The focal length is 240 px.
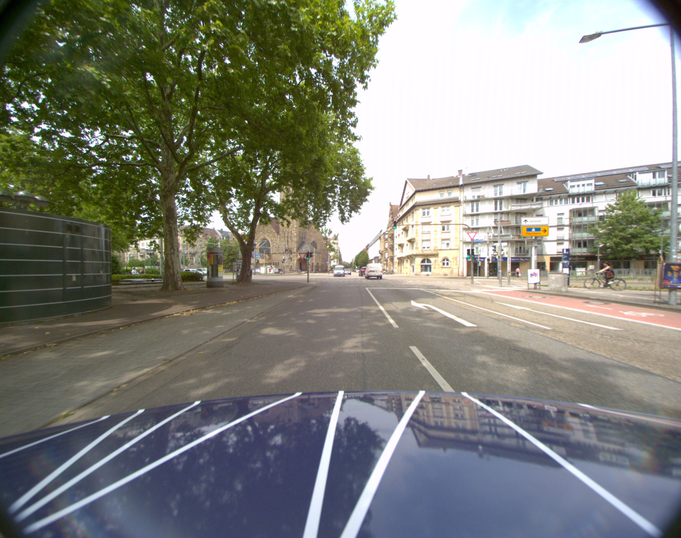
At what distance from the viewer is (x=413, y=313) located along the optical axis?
8488mm

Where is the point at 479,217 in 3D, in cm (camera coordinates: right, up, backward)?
(2731, 1062, -4741)

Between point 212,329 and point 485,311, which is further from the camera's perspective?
point 485,311

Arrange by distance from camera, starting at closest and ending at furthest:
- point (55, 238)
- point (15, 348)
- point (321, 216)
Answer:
point (15, 348) < point (55, 238) < point (321, 216)

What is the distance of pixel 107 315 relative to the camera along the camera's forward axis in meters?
7.65

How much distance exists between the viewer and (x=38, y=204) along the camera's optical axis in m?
8.18

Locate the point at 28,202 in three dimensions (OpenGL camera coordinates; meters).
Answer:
(-10.14, 2.25, -7.74)

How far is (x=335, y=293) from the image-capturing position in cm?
1522

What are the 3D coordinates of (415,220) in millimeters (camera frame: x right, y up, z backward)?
(16456, 11538, -53436)

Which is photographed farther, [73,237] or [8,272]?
[73,237]

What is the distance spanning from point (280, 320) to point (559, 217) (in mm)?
58572

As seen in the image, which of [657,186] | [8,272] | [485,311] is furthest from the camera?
[657,186]

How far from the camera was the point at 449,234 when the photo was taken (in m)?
49.6

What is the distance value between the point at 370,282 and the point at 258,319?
708 inches

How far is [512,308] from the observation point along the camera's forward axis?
9688 mm

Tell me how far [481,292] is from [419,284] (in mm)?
6431

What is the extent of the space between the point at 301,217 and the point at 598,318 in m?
24.5

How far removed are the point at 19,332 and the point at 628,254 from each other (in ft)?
202

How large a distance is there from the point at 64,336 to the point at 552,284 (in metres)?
19.8

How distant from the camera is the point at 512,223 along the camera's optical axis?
45.8 metres

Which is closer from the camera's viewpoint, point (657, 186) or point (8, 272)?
point (8, 272)

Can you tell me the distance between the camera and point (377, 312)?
8760 millimetres

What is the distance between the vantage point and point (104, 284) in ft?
25.3
